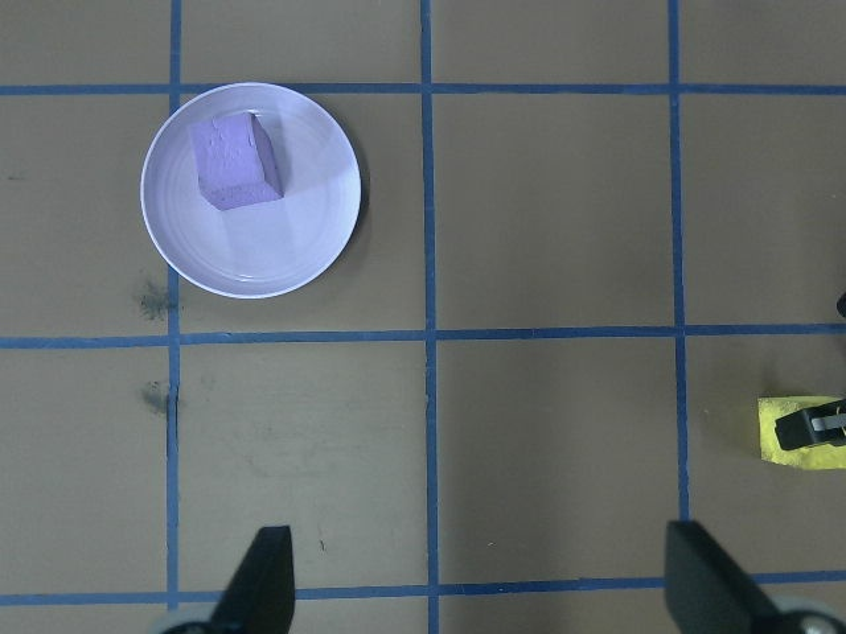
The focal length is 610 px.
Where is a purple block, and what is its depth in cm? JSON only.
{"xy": [233, 151], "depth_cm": 52.0}
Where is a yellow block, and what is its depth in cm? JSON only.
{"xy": [824, 456], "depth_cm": 51.8}
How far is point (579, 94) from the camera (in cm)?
59.9
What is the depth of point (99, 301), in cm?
57.3
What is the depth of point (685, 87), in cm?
60.3
